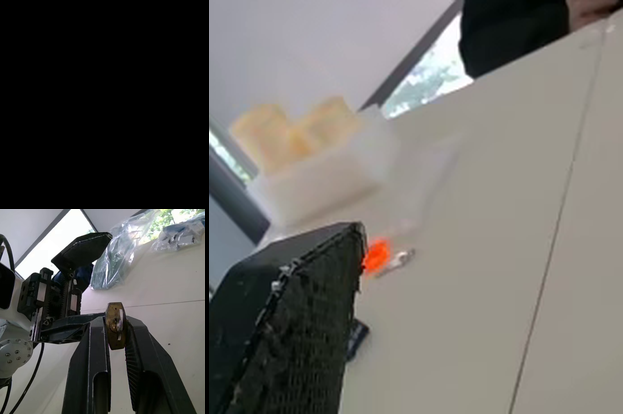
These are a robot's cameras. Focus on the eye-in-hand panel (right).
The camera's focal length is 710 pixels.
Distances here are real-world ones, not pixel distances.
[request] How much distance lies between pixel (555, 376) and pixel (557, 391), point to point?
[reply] around 0.009 metres
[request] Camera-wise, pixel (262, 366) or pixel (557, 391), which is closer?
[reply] pixel (262, 366)
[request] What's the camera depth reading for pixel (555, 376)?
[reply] around 0.317 metres
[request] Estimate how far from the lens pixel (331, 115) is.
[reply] around 0.666 metres
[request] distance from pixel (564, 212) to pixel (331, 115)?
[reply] around 0.303 metres
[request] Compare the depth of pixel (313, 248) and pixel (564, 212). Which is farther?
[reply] pixel (564, 212)
